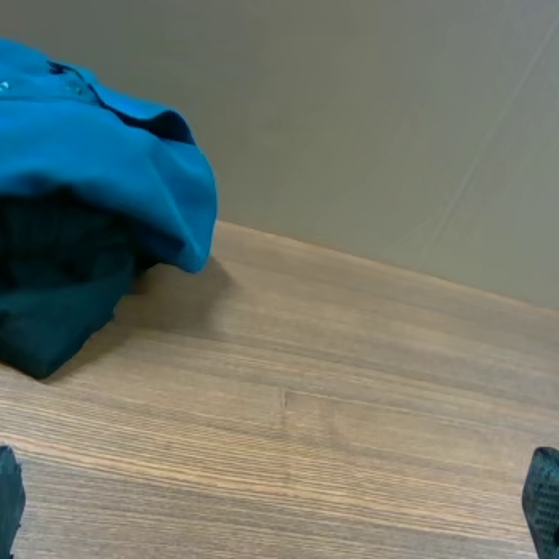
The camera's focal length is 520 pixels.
How far apart sideways are the gripper tips and the cloth at (12, 271), and in what direction? [metres] -> 0.166 m to the left
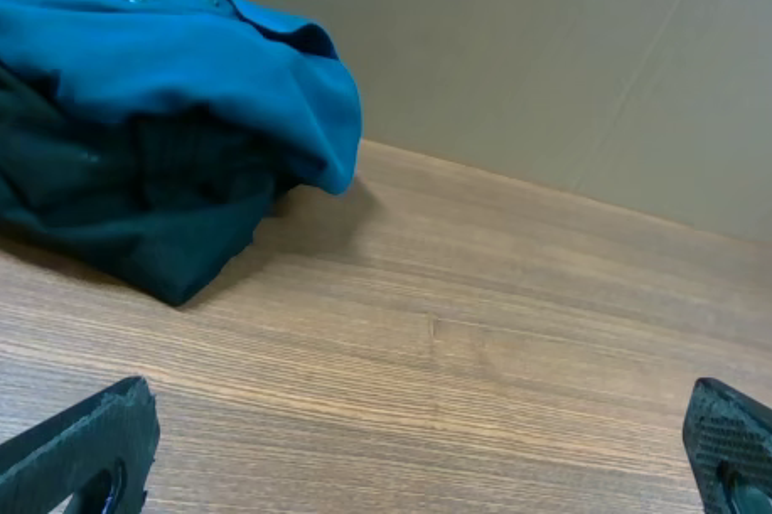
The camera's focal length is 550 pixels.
How far apart sideways are the gripper tips and the cloth at (145, 192), and in what direction? [metres] -> 0.166 m to the left
